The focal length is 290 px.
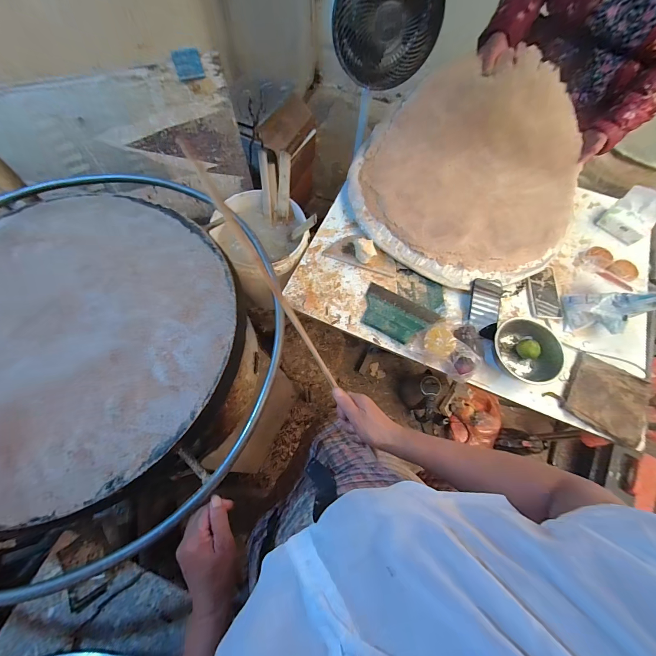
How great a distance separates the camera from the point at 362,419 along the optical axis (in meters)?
0.438

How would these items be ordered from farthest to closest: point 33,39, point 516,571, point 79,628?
point 33,39
point 79,628
point 516,571

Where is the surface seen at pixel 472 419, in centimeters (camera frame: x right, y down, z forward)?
(62.5, 39.5, 126.8)

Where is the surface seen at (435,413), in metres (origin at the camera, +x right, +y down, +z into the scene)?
(0.482, 0.382, 1.312)

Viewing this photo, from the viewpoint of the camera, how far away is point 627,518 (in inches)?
8.16

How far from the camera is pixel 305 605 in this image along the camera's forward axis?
0.226 m

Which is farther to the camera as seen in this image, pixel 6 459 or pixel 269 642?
pixel 6 459

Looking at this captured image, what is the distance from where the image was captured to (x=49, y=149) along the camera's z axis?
771 mm

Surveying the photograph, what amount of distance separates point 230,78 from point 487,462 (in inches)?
70.76

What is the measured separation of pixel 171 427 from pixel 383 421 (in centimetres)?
35.2

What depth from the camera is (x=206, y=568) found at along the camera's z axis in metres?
0.352

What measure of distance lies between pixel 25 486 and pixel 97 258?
417 mm

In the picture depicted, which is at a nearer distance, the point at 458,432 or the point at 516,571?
the point at 516,571

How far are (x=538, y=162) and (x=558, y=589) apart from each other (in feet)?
3.389

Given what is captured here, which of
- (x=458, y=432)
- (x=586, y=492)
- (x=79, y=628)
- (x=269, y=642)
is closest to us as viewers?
(x=269, y=642)

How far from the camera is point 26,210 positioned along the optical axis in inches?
25.71

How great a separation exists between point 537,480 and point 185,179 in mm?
1140

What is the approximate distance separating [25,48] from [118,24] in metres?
0.362

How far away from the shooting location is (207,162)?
93.4 centimetres

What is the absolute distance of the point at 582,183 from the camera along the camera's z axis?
154.4cm

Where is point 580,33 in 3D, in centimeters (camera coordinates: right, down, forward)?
(69.9, -81.7, 81.0)

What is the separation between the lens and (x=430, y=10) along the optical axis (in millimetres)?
753
